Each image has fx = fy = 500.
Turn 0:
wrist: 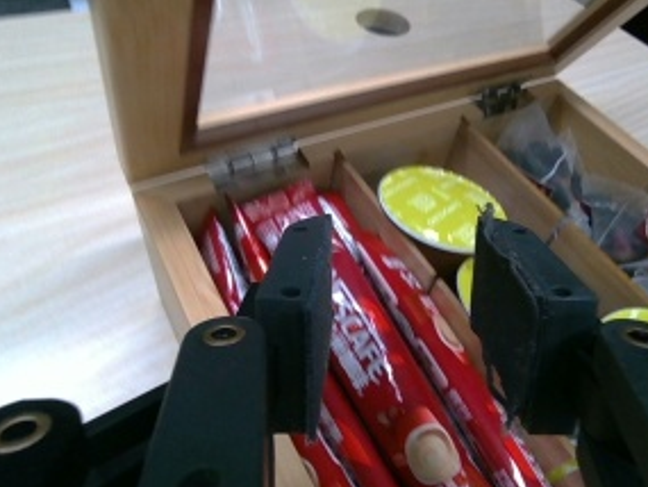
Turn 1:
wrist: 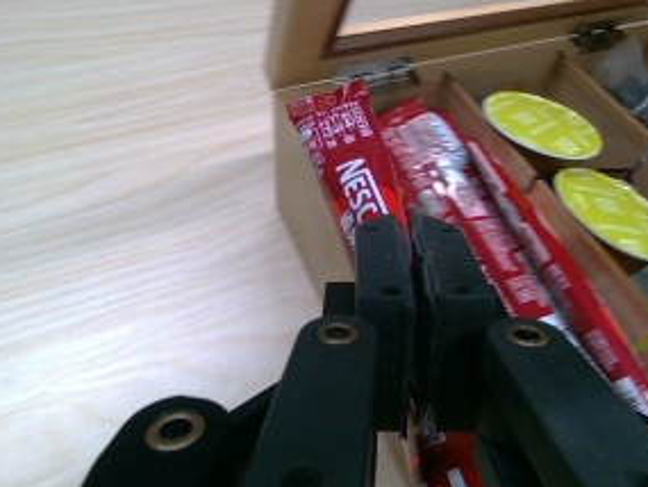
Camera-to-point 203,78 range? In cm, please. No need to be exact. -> Around 33 cm.
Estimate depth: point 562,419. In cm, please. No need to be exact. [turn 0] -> Approximately 8 cm.
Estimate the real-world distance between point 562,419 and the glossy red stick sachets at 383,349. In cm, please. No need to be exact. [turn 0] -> It's about 7 cm.
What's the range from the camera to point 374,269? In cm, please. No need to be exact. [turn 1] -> Estimated at 9 cm.
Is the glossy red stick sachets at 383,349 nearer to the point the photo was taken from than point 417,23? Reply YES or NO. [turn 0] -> YES
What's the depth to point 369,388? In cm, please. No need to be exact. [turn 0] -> Around 14 cm.
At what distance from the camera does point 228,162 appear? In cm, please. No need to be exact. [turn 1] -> Looks like 29 cm.
